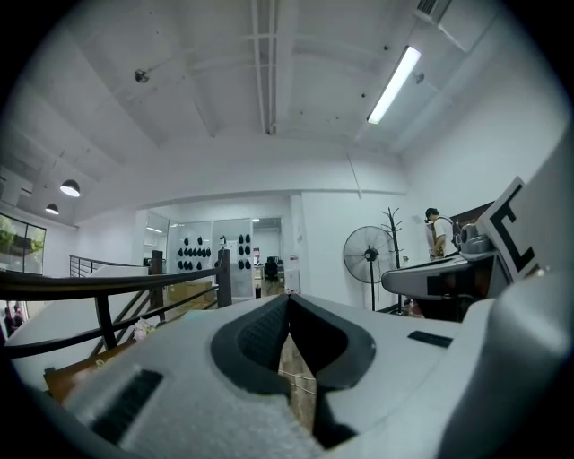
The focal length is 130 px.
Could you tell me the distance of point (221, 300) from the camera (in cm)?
157.2

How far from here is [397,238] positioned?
6.605 ft

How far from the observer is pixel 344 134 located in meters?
2.269

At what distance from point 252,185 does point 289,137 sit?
127.7 cm

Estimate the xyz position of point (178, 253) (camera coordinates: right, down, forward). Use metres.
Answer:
(-3.402, 0.812, 3.593)

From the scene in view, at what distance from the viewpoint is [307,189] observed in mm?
2091

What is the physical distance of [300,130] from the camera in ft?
7.338

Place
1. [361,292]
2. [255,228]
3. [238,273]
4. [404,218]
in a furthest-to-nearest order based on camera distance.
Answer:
[255,228], [238,273], [404,218], [361,292]

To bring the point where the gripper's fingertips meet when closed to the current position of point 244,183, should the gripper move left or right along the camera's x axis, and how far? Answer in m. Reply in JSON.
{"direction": "left", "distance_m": 0.684}

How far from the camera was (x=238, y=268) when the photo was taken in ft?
11.966

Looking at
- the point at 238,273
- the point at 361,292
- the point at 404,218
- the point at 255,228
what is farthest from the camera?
the point at 255,228

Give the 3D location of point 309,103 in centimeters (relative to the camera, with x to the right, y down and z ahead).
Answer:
(38.4, -204.6, 174.5)

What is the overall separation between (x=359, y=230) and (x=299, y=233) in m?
1.142

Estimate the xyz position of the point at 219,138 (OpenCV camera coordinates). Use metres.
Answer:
(-1.357, -1.809, 2.283)

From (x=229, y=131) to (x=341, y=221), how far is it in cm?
282.2

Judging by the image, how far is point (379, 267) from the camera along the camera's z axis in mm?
1717

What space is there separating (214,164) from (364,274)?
303.0cm

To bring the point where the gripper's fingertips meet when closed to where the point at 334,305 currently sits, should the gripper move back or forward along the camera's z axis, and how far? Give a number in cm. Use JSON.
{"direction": "back", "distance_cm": 2.8}

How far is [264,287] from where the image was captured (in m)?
4.236

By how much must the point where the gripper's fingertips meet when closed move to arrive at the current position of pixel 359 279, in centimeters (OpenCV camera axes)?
(103.2, 68.6, 162.4)

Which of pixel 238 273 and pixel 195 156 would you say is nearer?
pixel 195 156

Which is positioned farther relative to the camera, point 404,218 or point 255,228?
point 255,228

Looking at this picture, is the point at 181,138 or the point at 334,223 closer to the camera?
the point at 334,223

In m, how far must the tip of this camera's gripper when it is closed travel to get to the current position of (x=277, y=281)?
4.594

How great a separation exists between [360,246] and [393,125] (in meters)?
2.500

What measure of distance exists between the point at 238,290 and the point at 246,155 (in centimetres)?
339.7

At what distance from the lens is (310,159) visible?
2243 millimetres
